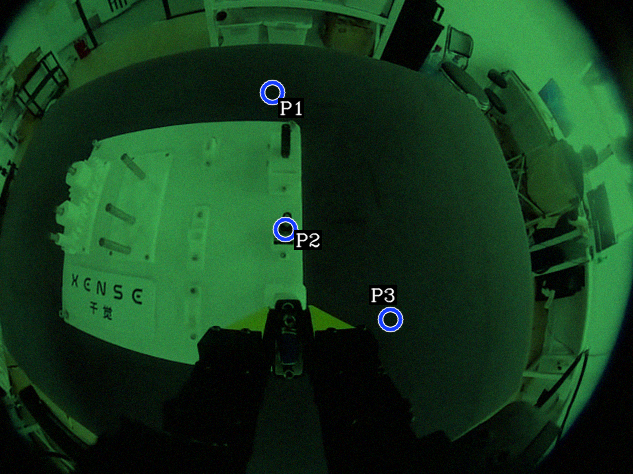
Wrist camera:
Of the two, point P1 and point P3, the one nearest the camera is point P3.
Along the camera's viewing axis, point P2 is 165 mm out.
